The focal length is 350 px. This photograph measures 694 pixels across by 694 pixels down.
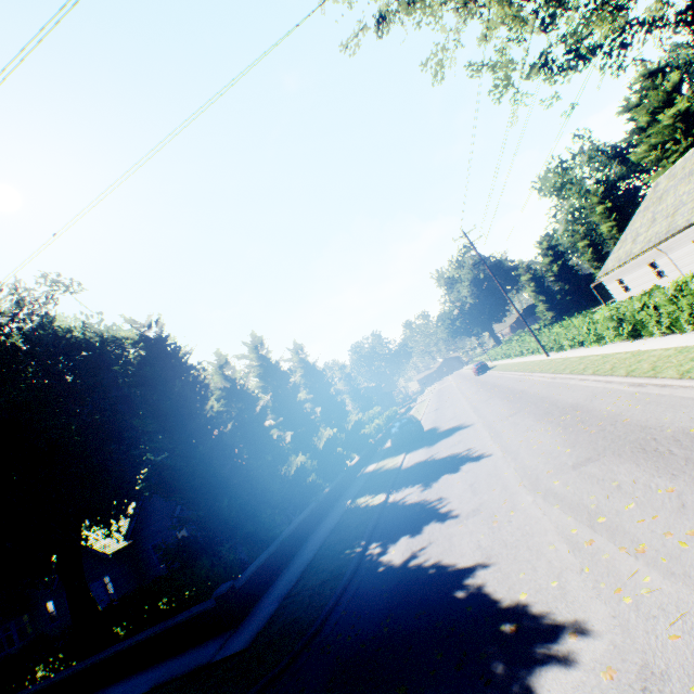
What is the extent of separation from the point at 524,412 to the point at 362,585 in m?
9.95

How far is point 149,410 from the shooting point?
458 inches

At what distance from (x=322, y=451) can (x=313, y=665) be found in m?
14.8

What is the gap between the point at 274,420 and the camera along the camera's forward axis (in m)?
20.4

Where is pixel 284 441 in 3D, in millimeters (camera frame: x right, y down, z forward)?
(-2917, 4439, 16234)

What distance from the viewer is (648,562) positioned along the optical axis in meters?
4.06

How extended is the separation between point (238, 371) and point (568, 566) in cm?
1578

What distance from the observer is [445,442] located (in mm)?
16812

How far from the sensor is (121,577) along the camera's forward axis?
67.6 ft

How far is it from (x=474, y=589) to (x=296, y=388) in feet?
55.6

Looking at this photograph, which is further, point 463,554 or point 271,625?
point 271,625

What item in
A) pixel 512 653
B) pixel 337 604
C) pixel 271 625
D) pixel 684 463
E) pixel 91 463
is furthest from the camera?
pixel 91 463

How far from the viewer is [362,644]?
5.41 metres

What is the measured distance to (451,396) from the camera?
39.3 meters

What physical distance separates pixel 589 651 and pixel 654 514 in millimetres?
2333

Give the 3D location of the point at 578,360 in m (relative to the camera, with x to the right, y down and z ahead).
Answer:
(12.04, 0.70, 18.05)

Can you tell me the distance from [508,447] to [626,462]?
468 centimetres

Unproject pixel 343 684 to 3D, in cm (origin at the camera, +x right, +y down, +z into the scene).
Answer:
(-5, 470, 483)

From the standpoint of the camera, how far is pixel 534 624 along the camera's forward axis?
13.4ft

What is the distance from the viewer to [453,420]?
22.1 m

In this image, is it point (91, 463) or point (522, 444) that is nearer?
point (522, 444)

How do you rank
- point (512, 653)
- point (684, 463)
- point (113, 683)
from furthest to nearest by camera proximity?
point (113, 683) → point (684, 463) → point (512, 653)
